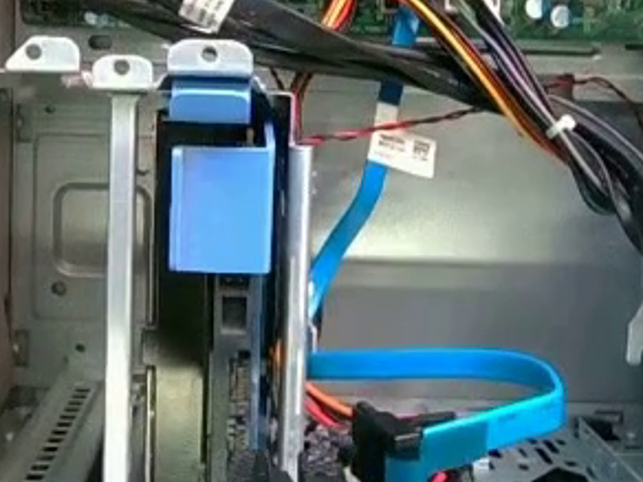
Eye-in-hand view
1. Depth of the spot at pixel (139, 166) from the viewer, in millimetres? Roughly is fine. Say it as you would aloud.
One hundred eighty-four millimetres.
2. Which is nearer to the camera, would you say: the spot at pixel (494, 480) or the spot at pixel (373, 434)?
The spot at pixel (373, 434).
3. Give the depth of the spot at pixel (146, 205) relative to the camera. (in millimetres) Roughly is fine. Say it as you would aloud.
One hundred eighty-seven millimetres.
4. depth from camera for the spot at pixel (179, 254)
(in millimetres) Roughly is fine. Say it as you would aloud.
One hundred eighty millimetres.
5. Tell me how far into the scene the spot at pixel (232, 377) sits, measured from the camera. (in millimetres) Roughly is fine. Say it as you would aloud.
One hundred ninety-two millimetres.
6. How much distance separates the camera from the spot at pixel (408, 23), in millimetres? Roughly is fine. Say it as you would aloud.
Two hundred seventy-nine millimetres.
